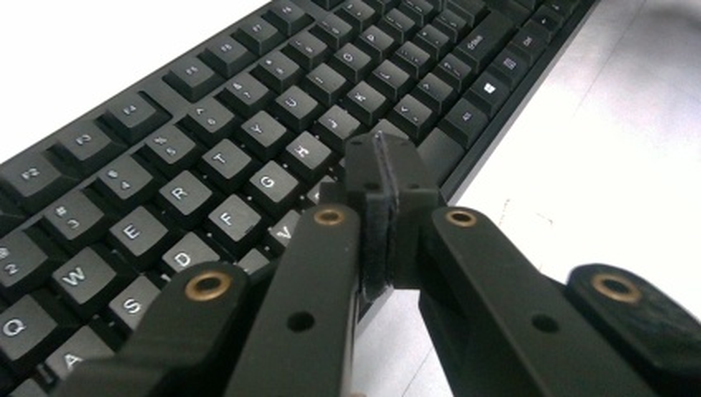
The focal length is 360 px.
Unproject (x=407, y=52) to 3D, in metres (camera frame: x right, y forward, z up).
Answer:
(0.027, 0.170, 0.070)

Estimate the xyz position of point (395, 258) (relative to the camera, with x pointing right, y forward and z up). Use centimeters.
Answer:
(1.1, 8.9, -1.5)

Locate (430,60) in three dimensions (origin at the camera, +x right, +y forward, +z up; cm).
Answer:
(3.8, 17.2, 6.6)

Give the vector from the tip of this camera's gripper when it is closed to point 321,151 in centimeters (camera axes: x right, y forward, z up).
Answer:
(-1.6, 3.1, 1.4)

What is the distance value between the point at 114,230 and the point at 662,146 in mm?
264

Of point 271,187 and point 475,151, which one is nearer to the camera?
point 271,187

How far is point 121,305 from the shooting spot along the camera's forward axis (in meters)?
0.105

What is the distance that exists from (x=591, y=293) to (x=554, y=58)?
0.618 ft

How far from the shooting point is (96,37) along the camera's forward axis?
17.7cm

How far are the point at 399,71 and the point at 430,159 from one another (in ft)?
0.151

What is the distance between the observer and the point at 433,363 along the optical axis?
129 mm

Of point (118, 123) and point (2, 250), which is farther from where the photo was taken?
point (118, 123)

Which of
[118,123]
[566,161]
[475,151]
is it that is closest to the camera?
[118,123]

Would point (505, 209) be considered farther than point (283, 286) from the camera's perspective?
Yes

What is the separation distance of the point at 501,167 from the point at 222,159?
12.8 cm

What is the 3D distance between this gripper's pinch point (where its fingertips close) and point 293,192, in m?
0.035

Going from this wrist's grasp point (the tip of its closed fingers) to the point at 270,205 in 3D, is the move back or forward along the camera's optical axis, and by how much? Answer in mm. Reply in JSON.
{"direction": "forward", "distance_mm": 20}

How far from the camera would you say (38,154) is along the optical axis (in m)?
0.122

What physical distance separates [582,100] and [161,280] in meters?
0.229

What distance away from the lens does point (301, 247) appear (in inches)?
2.77

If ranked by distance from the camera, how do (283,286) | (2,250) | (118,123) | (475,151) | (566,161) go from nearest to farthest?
(283,286)
(2,250)
(118,123)
(475,151)
(566,161)

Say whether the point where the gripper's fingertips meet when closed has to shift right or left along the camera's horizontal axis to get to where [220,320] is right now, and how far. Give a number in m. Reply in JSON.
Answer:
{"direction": "left", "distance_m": 0.025}

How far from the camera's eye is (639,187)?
181 mm

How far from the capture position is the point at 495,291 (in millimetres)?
59

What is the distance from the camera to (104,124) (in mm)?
135

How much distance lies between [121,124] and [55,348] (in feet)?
0.250

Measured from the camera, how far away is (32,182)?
11.7 centimetres
